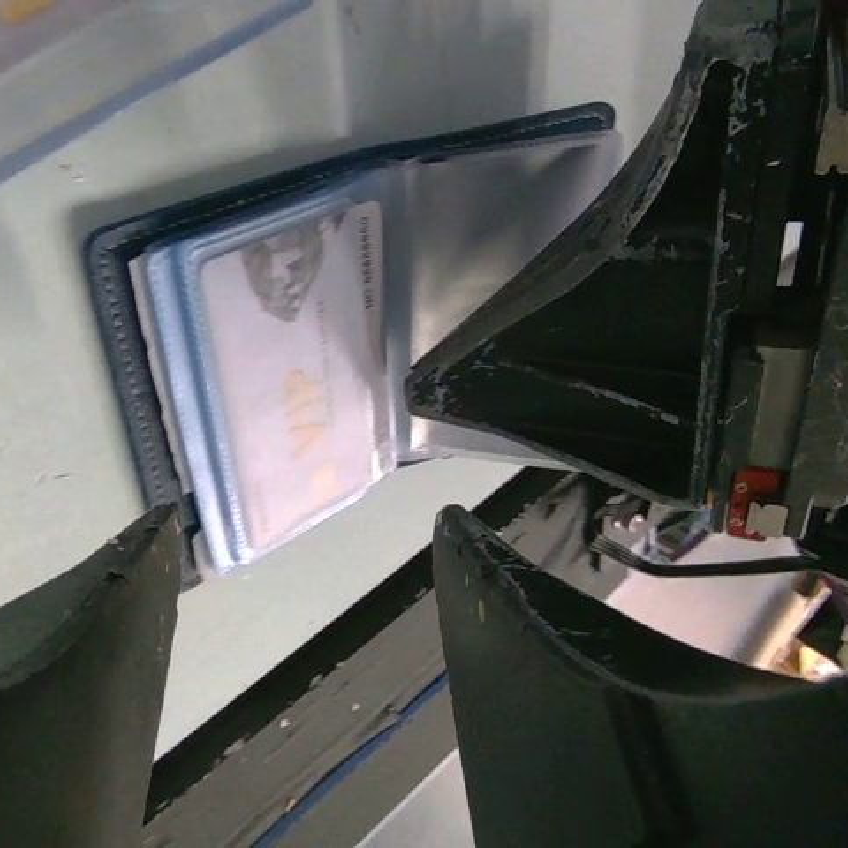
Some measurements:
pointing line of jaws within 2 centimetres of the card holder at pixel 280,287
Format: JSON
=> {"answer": true}
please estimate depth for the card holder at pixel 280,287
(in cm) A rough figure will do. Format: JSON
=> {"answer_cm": 18}
